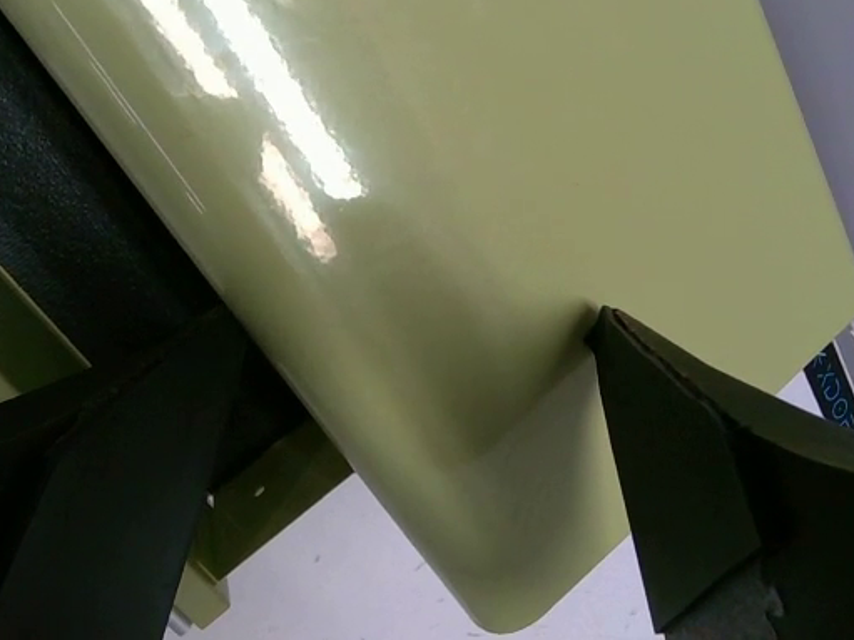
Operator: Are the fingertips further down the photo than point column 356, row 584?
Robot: no
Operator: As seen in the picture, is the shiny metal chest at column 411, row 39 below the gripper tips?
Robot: no
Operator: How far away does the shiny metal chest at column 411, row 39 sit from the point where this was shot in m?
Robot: approx. 0.126 m
